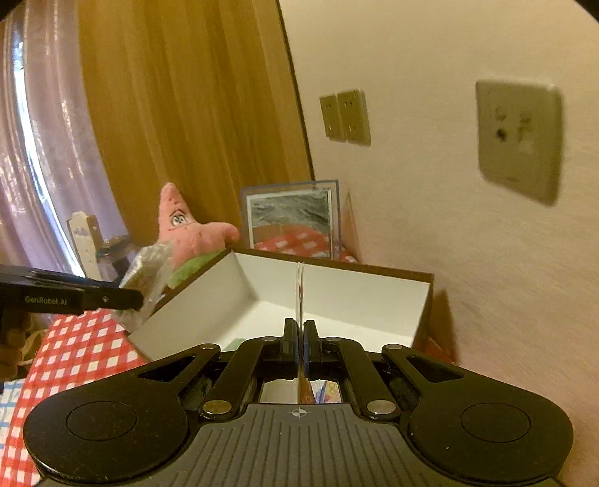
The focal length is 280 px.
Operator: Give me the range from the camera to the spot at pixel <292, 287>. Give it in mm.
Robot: 449 millimetres
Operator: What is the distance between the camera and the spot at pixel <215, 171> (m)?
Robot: 0.622 metres
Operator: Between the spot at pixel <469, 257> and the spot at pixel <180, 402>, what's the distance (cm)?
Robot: 31.2 centimetres
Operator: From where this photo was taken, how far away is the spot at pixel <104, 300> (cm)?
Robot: 16.2 centimetres
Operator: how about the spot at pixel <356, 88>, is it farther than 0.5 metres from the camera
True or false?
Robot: false
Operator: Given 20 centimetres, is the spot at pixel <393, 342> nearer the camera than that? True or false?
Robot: false
